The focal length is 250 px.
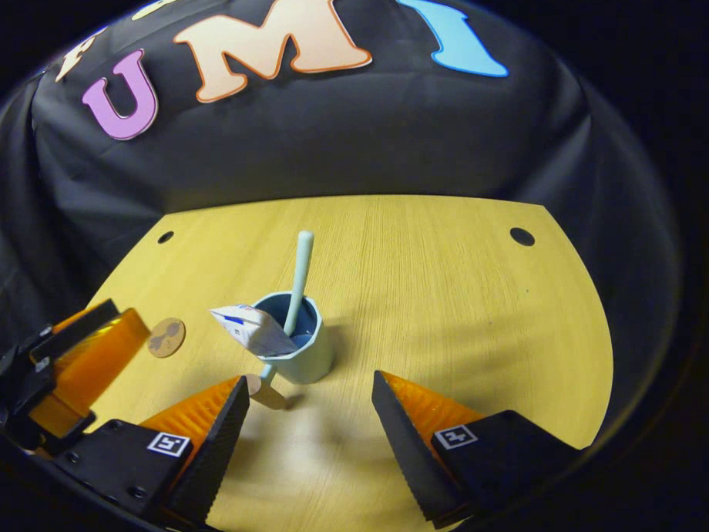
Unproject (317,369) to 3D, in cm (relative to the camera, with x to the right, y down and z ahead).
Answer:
(-3.5, 12.0, 22.9)

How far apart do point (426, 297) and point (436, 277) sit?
0.042 metres

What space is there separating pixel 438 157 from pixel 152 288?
0.670 meters

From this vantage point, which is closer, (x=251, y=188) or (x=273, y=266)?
(x=273, y=266)

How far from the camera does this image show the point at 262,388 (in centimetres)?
16.1

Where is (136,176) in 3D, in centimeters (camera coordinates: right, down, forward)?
(-56.6, -28.9, 42.9)

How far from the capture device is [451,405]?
3.92 inches

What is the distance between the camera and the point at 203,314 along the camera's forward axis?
0.318 meters

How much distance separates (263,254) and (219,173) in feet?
1.059

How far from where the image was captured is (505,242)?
0.409 meters

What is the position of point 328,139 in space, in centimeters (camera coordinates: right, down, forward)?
(-4.2, -30.1, 45.7)

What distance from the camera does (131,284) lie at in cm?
39.1

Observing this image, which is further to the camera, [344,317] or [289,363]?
[344,317]

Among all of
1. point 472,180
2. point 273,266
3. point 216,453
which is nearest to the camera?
point 216,453

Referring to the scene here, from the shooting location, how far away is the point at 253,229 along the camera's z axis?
48.4 centimetres

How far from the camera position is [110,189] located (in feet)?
1.329

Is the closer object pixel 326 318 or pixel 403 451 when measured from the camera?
pixel 403 451

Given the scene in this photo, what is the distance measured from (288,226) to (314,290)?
0.192 m

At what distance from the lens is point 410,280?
358mm

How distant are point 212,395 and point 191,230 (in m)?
0.585

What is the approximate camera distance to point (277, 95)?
1.228 feet

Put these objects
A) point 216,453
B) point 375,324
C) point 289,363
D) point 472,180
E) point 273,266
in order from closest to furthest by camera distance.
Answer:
1. point 216,453
2. point 289,363
3. point 375,324
4. point 273,266
5. point 472,180

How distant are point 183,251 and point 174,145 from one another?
1.040ft
